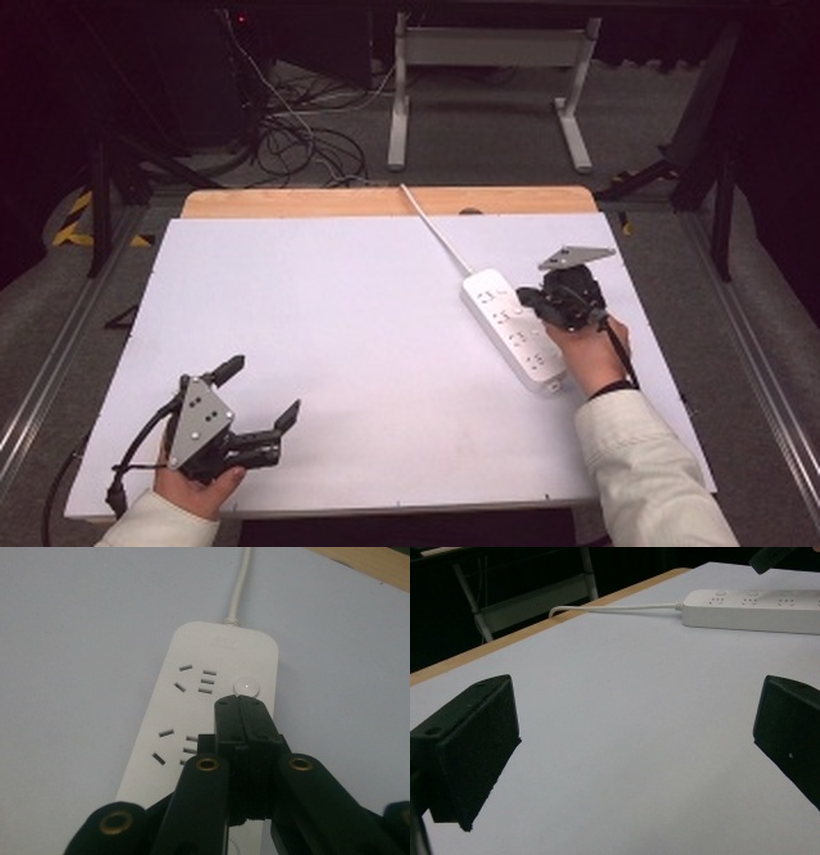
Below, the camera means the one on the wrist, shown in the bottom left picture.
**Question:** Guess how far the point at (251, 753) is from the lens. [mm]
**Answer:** 72 mm

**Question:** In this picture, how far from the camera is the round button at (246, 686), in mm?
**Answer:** 156 mm

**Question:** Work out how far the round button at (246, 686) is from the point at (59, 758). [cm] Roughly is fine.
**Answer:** 12 cm

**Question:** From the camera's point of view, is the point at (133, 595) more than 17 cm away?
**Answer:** yes

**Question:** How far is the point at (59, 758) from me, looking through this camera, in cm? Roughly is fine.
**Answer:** 16 cm

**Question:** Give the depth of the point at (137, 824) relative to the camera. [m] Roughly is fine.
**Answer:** 0.06 m

